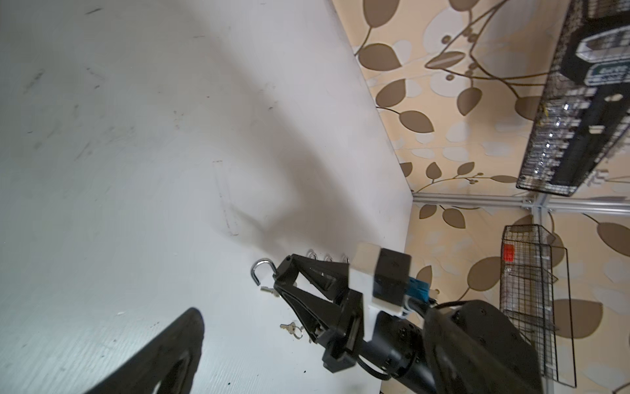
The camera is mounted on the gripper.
range to the small key at (267, 290) from gripper tips: 10.0 in
